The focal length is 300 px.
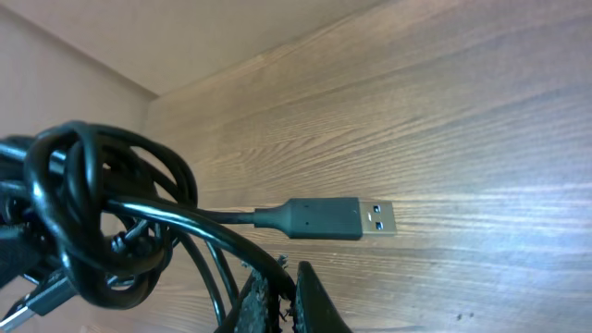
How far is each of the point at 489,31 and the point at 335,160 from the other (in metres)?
0.293

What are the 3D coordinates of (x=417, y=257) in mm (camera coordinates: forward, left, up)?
(389, -162, -121)

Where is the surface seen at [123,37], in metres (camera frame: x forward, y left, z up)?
(0.722, 0.412, 0.310)

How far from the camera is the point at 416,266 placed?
38.6cm

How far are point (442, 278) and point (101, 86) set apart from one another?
992mm

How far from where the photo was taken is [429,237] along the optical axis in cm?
38.9

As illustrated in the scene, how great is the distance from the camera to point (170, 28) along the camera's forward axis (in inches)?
26.77

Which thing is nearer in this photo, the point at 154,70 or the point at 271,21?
the point at 271,21

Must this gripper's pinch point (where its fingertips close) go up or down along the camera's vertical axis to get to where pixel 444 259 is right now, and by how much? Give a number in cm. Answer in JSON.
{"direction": "down", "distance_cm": 8.3}

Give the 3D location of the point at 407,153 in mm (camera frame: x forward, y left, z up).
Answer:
(442, -168, 18)

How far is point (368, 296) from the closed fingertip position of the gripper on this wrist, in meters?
0.360

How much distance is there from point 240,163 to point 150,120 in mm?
479

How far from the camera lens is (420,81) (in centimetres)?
46.6

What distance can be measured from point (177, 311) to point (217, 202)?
23.6cm

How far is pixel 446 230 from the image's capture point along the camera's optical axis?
0.380 meters

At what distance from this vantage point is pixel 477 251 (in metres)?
0.355

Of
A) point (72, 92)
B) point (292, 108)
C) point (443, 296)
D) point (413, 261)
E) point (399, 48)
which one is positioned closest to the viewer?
point (443, 296)

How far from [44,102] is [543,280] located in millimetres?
1057

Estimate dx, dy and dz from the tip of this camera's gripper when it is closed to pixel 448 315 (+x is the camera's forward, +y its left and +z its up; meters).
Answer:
(0.256, -0.183, -0.143)

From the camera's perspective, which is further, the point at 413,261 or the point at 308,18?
the point at 308,18

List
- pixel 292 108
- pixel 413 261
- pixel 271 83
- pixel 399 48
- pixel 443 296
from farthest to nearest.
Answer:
pixel 271 83 → pixel 292 108 → pixel 399 48 → pixel 413 261 → pixel 443 296

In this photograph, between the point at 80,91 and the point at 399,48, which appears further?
the point at 80,91

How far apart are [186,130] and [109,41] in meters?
0.284

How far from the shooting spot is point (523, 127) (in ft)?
1.207

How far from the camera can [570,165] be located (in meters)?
0.331

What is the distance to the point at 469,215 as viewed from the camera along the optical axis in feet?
1.217

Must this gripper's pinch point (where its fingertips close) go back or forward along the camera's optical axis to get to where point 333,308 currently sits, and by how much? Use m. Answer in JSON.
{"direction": "back", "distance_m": 0.031}
